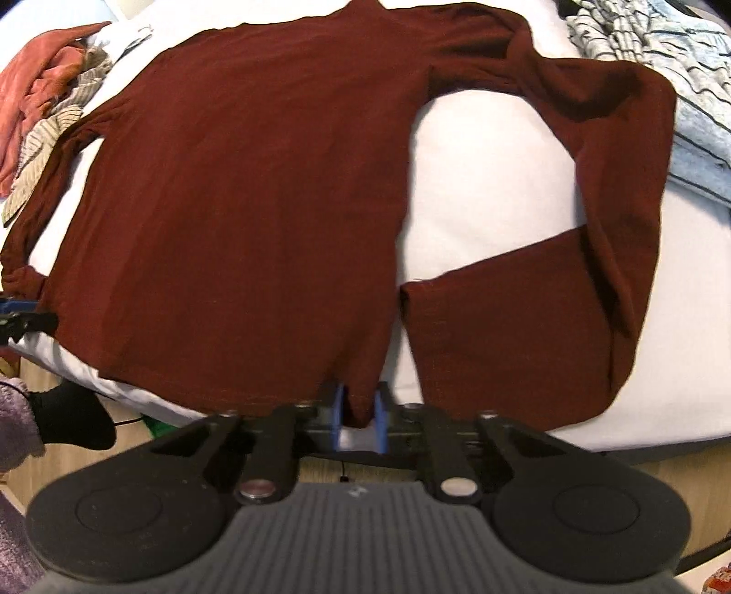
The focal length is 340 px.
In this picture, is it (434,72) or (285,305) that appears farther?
(434,72)

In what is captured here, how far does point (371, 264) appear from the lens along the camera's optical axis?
0.588ft

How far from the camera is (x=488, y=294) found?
0.546ft

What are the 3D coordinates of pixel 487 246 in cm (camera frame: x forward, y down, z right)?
(17.7, -3.4, 7.0)

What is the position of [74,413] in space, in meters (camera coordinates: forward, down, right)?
(0.303, 0.131, -0.356)

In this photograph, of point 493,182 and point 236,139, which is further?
point 236,139

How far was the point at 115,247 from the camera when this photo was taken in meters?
0.227

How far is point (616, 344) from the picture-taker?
0.458ft

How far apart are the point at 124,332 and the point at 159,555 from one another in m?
0.217

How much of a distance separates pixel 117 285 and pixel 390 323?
208 mm

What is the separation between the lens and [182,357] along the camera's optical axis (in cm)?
19.0

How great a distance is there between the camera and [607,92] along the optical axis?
5.68 inches

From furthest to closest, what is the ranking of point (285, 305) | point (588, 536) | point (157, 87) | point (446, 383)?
1. point (157, 87)
2. point (285, 305)
3. point (446, 383)
4. point (588, 536)

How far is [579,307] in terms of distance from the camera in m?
0.153

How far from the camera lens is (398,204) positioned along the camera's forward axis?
188mm

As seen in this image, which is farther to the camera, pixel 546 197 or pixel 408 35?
pixel 408 35

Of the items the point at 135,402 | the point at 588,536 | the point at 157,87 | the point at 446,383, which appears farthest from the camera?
the point at 157,87

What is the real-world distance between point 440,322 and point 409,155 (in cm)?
10.6

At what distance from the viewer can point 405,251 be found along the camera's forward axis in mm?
184

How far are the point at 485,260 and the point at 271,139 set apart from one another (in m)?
0.172

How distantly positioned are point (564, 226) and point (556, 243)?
0.057 feet

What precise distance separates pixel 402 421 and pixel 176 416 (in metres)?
0.171

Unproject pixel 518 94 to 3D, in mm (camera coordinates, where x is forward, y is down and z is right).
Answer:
(209, -168, 124)
